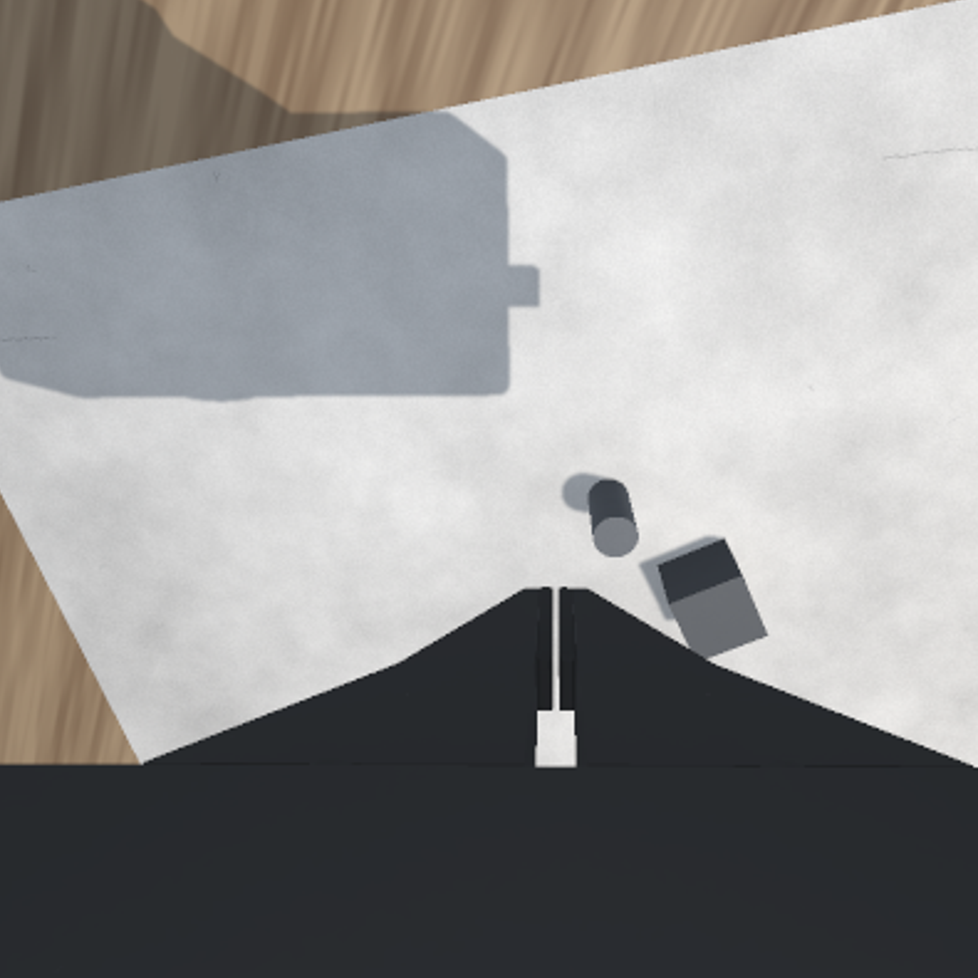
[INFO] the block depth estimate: 24.0 centimetres
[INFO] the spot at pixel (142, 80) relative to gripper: 11.5 centimetres to the left; 9.3 centimetres up; 12.4 centimetres forward
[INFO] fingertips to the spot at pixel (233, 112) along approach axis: 12.5 centimetres
